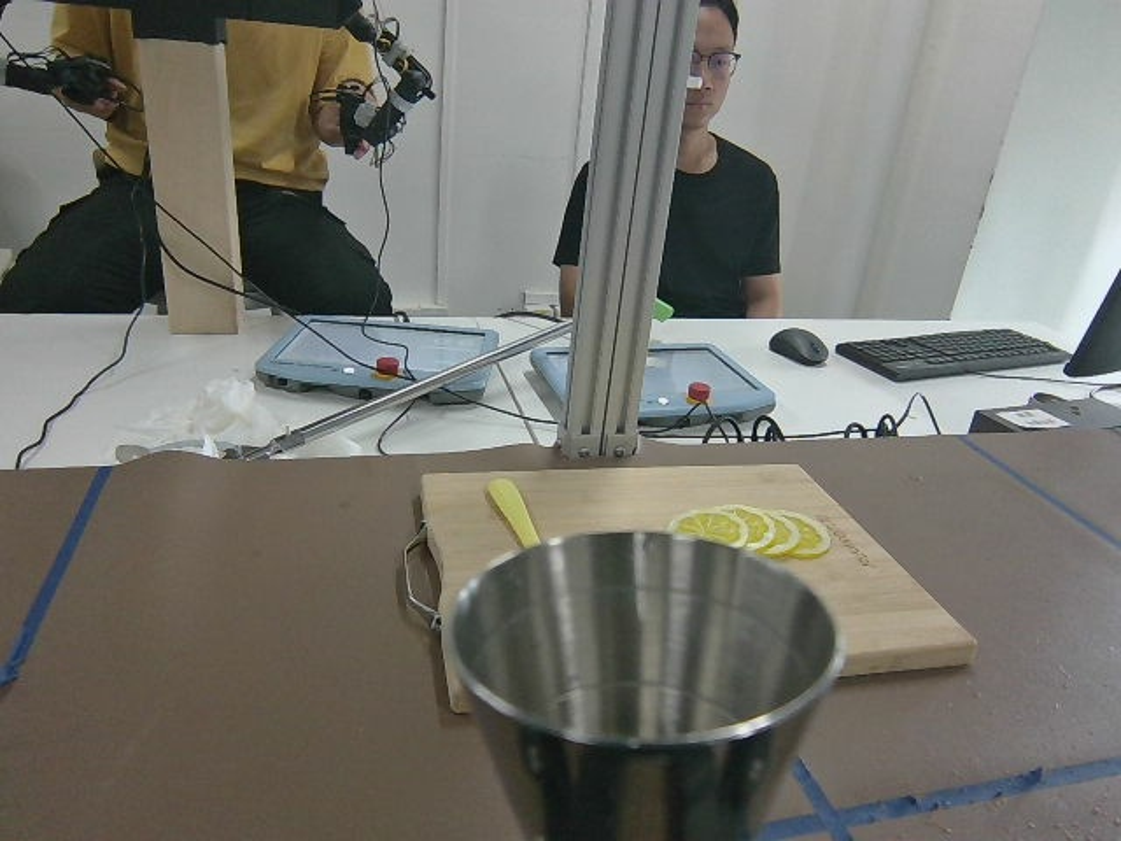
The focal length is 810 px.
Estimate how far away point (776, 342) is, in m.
1.364
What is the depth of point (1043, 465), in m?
0.807
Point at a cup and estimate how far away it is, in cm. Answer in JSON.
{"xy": [643, 670], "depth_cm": 15.3}
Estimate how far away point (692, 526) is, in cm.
59.0
